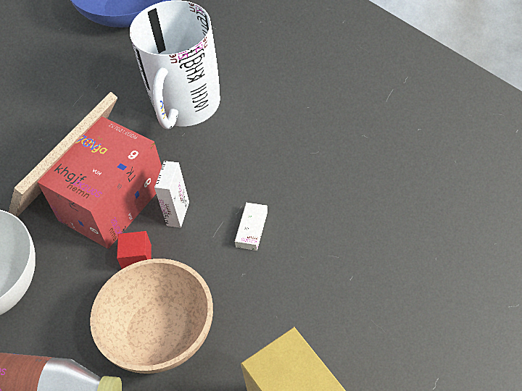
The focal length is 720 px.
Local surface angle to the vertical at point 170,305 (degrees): 89
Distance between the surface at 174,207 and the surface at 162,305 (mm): 100
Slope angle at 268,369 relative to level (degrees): 0
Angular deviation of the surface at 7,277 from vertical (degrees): 90
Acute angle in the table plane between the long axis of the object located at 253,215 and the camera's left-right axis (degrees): 77
